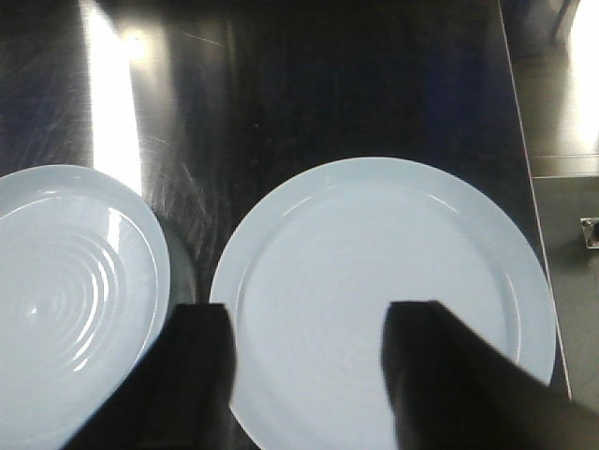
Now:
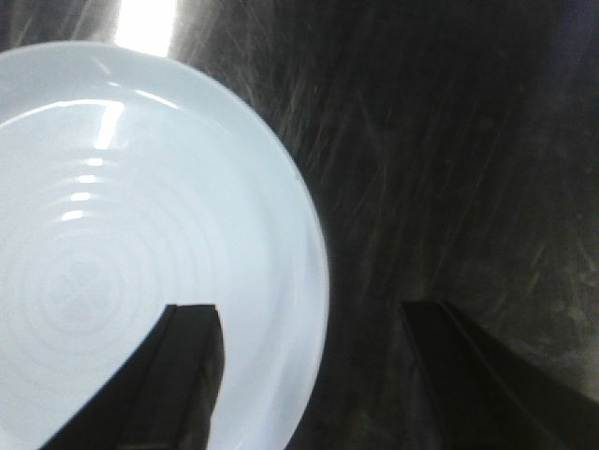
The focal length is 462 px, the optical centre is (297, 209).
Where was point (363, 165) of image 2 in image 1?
[187, 200]
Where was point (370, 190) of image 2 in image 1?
[192, 213]
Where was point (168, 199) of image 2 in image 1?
[73, 248]
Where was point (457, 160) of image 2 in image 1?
[238, 184]
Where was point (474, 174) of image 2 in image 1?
[249, 189]
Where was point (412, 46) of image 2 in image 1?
[206, 133]
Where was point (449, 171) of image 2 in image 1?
[235, 190]
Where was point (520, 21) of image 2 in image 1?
[262, 107]
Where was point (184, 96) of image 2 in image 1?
[79, 189]
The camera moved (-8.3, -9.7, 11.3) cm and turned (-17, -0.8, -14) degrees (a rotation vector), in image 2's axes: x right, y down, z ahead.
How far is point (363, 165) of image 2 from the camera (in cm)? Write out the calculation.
In image 1: (187, 200)
Lens distortion: small
Without the rotation = (187, 200) rotated by (17, 0.8, 14) degrees = (210, 32)
Parallax in x = 210 - 363 = -153 px
Pixels from centre = 210 - 297 = -87 px
Depth = (focal length × move right - pixels from centre × move ahead) / parallax = (462 × (-8.3) - (-87) × 11.3) / (-153) = (-3834.6 - (-983.1)) / (-153) = -2851.5 / (-153) = 18.6 cm
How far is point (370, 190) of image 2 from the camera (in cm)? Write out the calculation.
In image 1: (192, 213)
Lens distortion: small
Without the rotation = (192, 213) rotated by (17, 0.8, 14) degrees = (213, 47)
Parallax in x = 213 - 370 = -157 px
Pixels from centre = 213 - 297 = -84 px
Depth = (focal length × move right - pixels from centre × move ahead) / parallax = (462 × (-8.3) - (-84) × 11.3) / (-157) = (-3834.6 - (-949.2)) / (-157) = -2885.4 / (-157) = 18.4 cm
